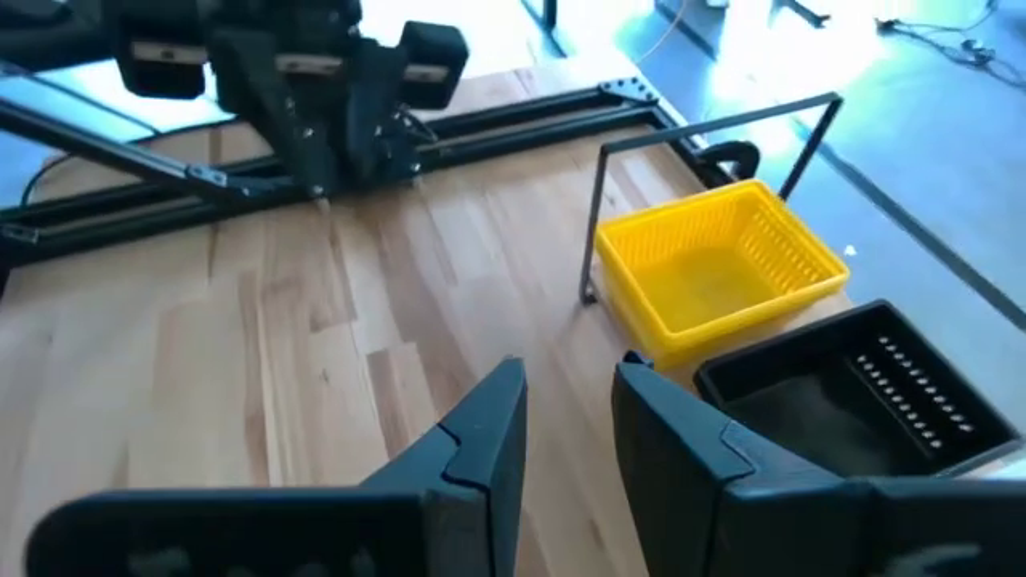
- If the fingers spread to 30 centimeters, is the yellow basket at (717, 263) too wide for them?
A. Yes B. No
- B
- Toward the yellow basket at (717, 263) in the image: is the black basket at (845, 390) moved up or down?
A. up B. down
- A
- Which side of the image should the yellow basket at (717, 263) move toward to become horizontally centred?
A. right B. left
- B
